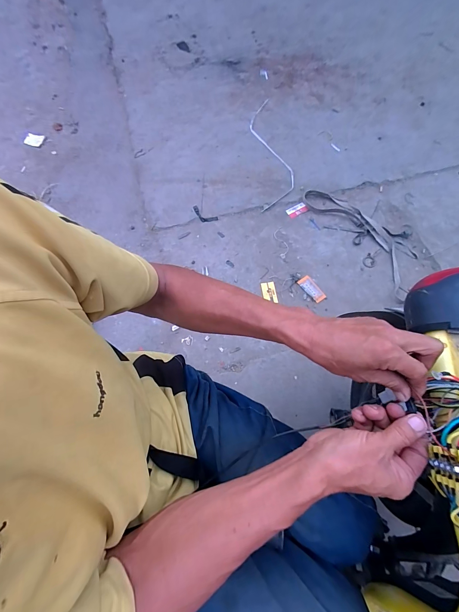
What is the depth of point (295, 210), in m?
1.169
